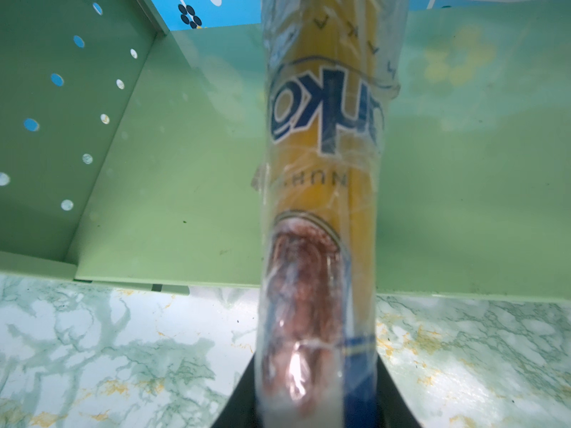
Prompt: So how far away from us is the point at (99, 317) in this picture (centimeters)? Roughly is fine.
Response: 27 centimeters

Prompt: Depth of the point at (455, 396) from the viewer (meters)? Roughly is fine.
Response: 0.19 meters

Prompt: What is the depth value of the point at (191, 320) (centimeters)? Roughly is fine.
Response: 25 centimeters

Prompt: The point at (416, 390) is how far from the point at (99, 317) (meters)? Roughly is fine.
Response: 0.31 meters

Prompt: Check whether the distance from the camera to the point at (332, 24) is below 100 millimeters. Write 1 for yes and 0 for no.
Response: 1

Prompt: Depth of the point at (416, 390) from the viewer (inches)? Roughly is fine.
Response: 8 inches

